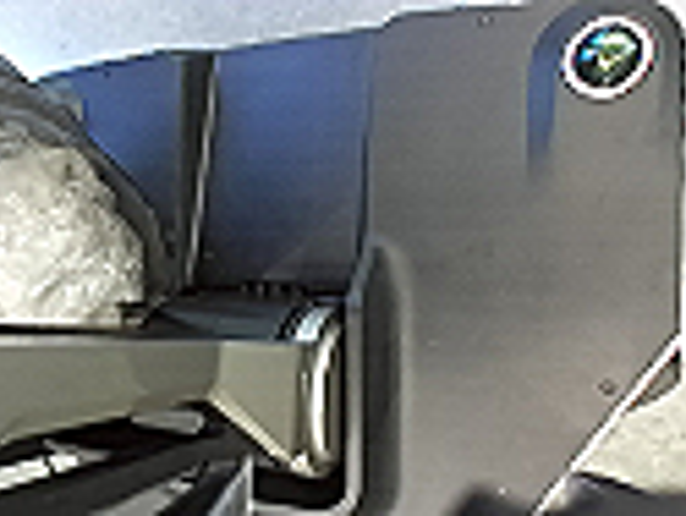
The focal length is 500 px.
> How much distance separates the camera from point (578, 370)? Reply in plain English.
Close to 347 millimeters.
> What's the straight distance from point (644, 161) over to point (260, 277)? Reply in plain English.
Close to 321 millimeters.
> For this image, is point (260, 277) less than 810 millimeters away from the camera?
Yes
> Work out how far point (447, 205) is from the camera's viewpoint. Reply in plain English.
Estimated at 381 millimeters.
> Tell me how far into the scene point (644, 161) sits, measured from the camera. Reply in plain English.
It's 340 millimeters away.
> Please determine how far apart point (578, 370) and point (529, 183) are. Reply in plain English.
I get 137 millimeters.
